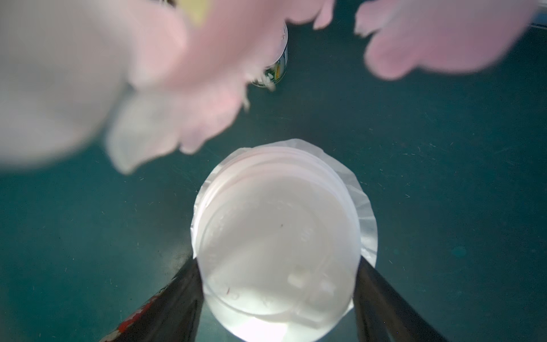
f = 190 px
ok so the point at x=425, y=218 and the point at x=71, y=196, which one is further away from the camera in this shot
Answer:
the point at x=71, y=196
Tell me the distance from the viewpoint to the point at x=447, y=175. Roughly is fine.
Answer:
approximately 0.28 m
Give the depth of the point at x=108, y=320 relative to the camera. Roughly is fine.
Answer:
approximately 0.32 m
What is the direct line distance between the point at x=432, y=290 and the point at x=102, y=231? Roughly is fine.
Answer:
approximately 0.53 m
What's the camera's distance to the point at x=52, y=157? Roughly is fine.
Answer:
approximately 0.33 m
